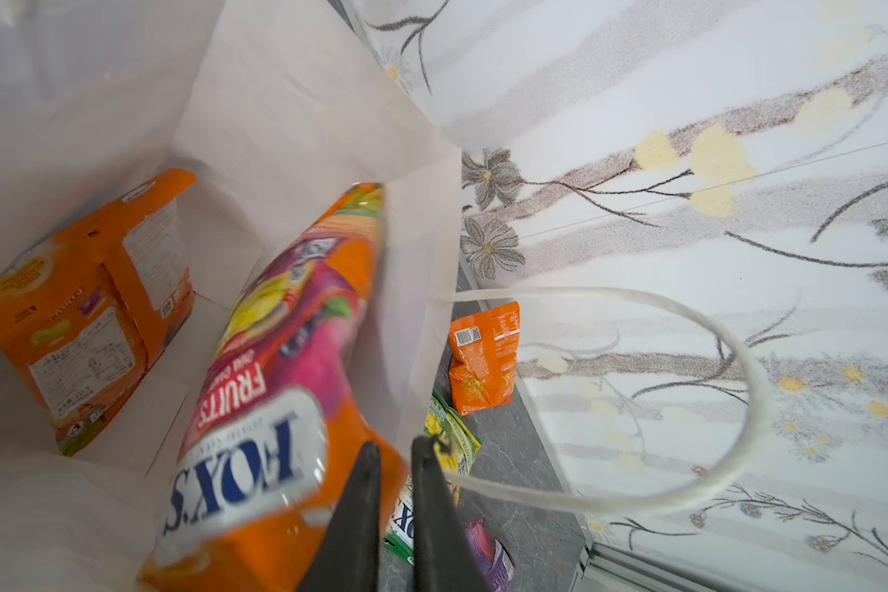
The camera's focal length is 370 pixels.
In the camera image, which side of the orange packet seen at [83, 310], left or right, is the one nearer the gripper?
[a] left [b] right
[b]
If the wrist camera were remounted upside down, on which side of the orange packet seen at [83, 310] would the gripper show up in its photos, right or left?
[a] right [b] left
[b]
